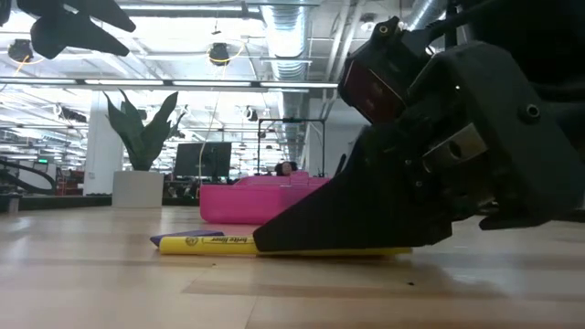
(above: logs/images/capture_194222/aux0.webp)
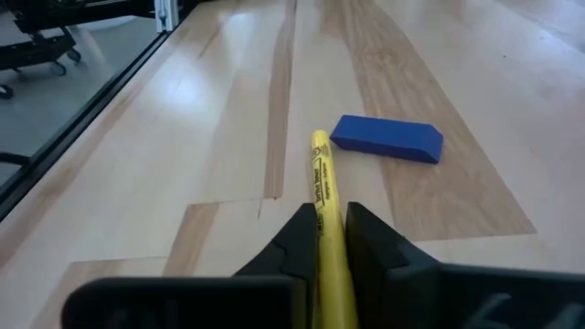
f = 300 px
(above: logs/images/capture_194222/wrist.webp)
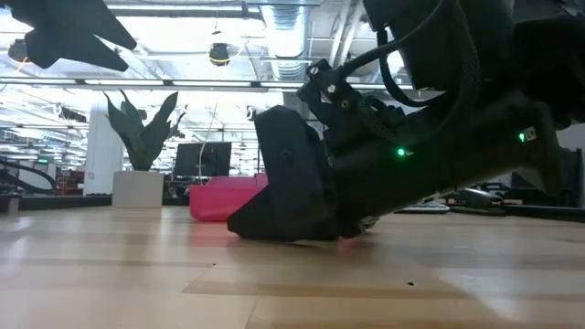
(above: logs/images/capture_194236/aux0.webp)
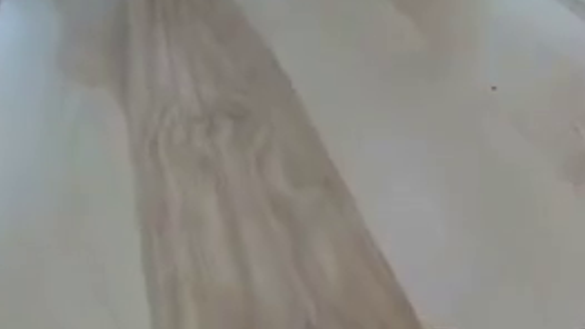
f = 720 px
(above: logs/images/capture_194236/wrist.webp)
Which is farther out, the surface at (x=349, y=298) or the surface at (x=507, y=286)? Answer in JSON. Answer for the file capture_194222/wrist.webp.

{"value": "surface at (x=349, y=298)"}

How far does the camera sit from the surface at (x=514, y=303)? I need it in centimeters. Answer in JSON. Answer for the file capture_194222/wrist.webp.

{"value_cm": 3.6}

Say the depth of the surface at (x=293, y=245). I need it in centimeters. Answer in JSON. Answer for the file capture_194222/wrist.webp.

{"value_cm": 7.2}

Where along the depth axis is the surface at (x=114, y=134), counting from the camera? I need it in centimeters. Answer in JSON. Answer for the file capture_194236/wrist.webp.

{"value_cm": 26.2}

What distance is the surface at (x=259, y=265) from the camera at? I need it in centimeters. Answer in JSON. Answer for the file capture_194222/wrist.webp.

{"value_cm": 6.3}

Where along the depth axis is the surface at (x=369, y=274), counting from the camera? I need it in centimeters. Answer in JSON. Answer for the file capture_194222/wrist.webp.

{"value_cm": 7.2}

